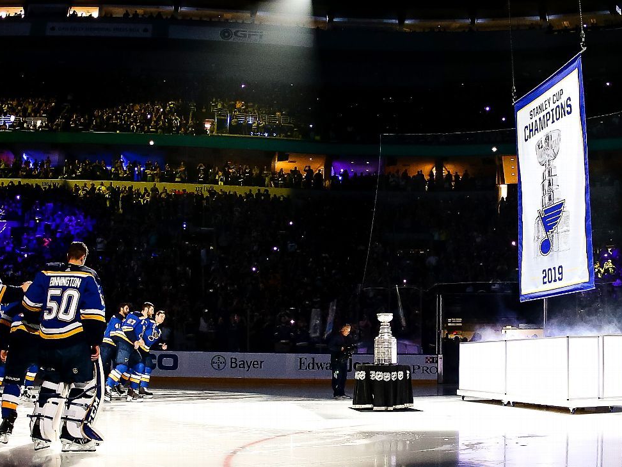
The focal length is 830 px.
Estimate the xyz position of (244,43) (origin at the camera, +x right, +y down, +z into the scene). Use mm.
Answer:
(-2825, -8075, 35411)

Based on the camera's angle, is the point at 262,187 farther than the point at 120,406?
Yes

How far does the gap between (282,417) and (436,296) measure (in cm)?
728

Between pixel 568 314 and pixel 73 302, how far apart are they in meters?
10.2

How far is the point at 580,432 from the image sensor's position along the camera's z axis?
389 inches

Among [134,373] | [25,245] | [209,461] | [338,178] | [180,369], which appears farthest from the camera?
[338,178]

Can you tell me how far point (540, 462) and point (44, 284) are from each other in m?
4.87

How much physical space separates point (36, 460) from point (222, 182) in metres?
25.5

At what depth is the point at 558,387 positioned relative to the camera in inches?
521

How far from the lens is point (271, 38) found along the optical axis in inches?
1370

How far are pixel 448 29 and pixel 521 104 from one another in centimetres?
2509

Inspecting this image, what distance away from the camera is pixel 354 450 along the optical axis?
8.32 meters

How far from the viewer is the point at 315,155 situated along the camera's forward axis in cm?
3676

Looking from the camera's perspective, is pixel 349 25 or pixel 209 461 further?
pixel 349 25

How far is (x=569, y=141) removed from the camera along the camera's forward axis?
12386 mm

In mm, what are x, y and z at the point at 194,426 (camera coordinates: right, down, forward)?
(-1483, 2467, 10579)

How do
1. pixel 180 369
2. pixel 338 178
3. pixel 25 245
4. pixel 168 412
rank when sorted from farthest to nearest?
pixel 338 178 > pixel 25 245 > pixel 180 369 > pixel 168 412

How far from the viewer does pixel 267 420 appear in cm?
1157

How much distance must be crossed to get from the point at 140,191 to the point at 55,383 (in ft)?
78.7

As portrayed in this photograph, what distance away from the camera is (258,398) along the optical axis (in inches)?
647

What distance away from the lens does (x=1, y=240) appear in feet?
92.4

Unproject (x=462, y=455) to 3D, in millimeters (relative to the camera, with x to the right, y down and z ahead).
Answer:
(1425, 2088, 7924)

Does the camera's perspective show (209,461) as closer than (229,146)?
Yes
